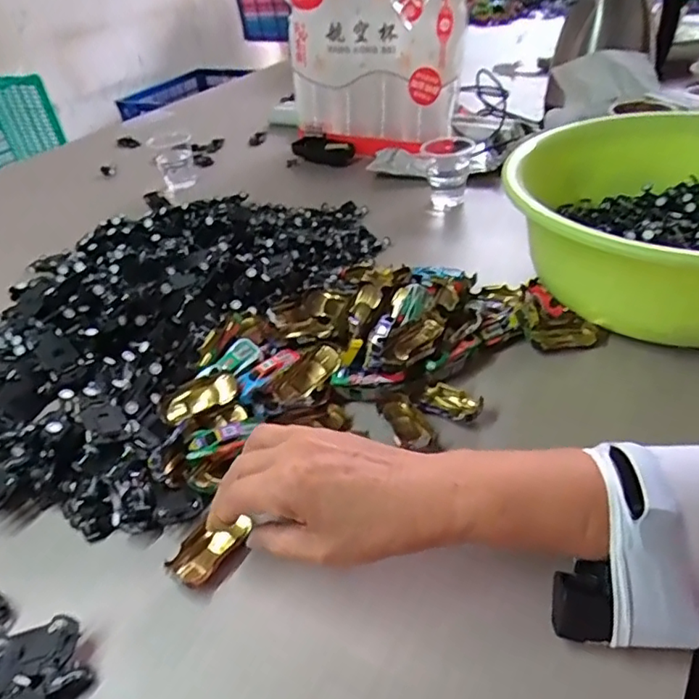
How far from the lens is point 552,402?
54.2 centimetres

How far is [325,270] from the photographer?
2.131 feet

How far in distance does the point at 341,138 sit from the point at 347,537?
784 mm

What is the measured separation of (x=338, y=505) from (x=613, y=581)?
0.485 feet

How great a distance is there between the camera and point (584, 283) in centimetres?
48.1

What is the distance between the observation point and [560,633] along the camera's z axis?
1.023 ft

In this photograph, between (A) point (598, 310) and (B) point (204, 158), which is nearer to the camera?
(A) point (598, 310)

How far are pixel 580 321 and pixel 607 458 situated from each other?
248 mm

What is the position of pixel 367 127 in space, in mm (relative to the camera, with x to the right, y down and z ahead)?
(30, -369, 958)

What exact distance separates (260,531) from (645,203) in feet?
1.746

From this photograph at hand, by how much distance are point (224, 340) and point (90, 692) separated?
276 mm

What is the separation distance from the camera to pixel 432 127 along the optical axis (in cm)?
91.8

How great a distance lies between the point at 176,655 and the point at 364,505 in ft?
0.496

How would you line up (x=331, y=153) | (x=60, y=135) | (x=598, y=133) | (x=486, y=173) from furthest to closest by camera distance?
(x=60, y=135)
(x=331, y=153)
(x=486, y=173)
(x=598, y=133)

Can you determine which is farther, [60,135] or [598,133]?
[60,135]

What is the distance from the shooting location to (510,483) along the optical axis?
0.299 meters

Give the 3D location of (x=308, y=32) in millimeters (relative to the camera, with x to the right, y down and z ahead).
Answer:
(-63, -489, 887)

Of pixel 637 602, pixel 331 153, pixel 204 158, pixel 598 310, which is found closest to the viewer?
pixel 637 602

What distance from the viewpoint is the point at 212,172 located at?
1003 mm

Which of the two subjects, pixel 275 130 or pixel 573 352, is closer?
pixel 573 352

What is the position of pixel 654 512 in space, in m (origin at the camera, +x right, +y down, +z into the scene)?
(0.151, 0.080, 0.284)

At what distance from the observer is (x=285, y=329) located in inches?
20.82

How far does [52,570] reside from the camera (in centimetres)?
38.7
